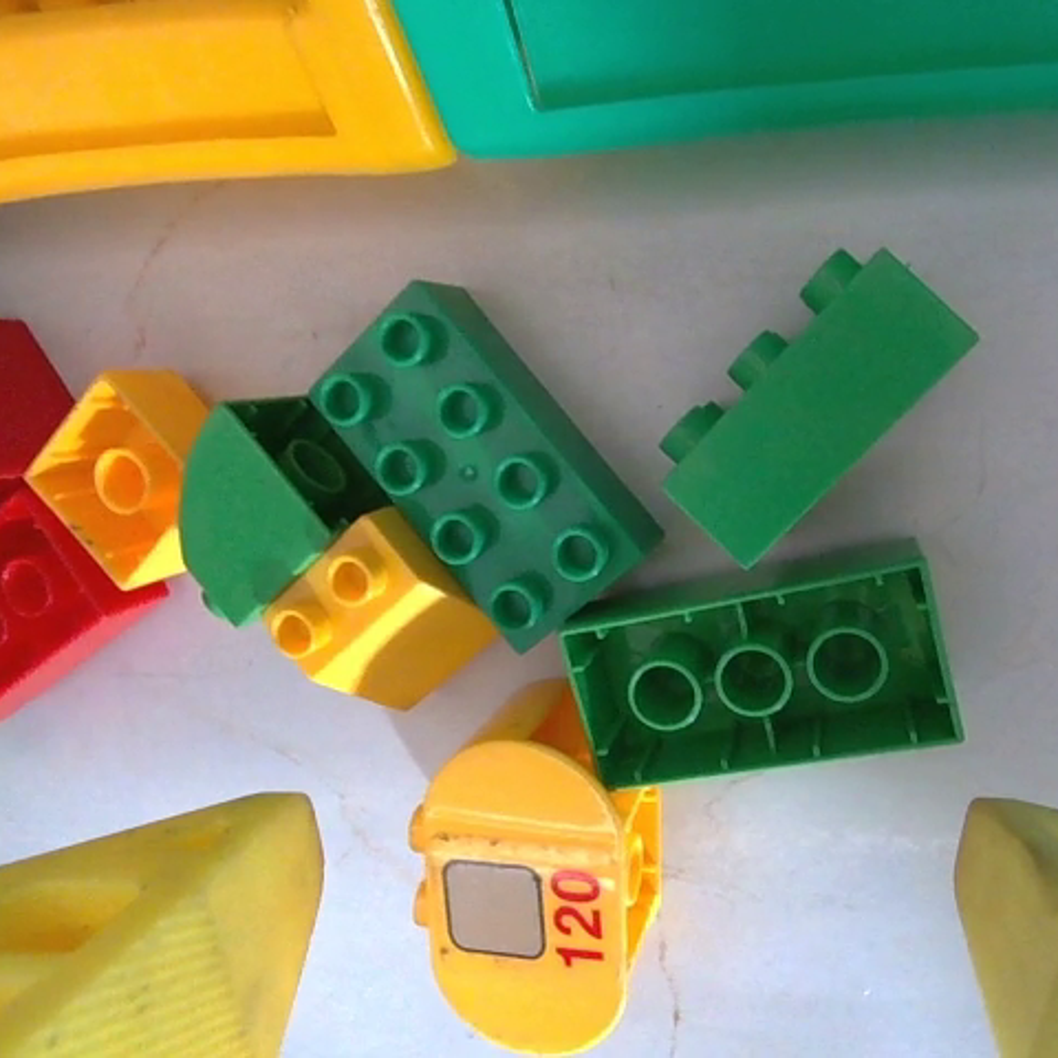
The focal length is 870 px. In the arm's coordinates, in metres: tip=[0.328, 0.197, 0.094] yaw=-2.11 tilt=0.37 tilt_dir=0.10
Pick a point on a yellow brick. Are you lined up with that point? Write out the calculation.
Yellow brick: pixel (106, 472)
Where the gripper would land: (716, 667)
Gap right in the picture ≈ -0.124 m
Gap up in the picture ≈ 0.030 m
Picture right, in the arm's axes = (cos(yaw), sin(yaw)) = (cos(-2.11), sin(-2.11)) = (-0.513, -0.858)
Picture up, in the arm's axes = (-sin(yaw), cos(yaw)) = (0.858, -0.513)
Move = gap right · picture right + gap up · picture up = -0.124 · (-0.513, -0.858) + 0.030 · (0.858, -0.513) = (0.089, 0.091) m
New position = tip + move = (0.328, 0.197) + (0.089, 0.091) = (0.417, 0.288) m
Length of the move = √(0.089² + 0.091²) = 0.127 m
Lined up (within 0.02 m)? 0.127 ≥ 0.02, so no
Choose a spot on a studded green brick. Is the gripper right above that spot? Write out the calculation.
Studded green brick: pixel (435, 402)
Where the gripper would land: (716, 667)
Gap right in the picture ≈ -0.052 m
Gap up in the picture ≈ 0.044 m
Picture right, in the arm's axes = (cos(yaw), sin(yaw)) = (cos(-2.11), sin(-2.11)) = (-0.513, -0.858)
Picture up, in the arm's axes = (-sin(yaw), cos(yaw)) = (0.858, -0.513)
Move = gap right · picture right + gap up · picture up = -0.052 · (-0.513, -0.858) + 0.044 · (0.858, -0.513) = (0.064, 0.022) m
New position = tip + move = (0.328, 0.197) + (0.064, 0.022) = (0.392, 0.219) m
Length of the move = √(0.064² + 0.022²) = 0.068 m
Lined up (within 0.02 m)? 0.068 ≥ 0.02, so no
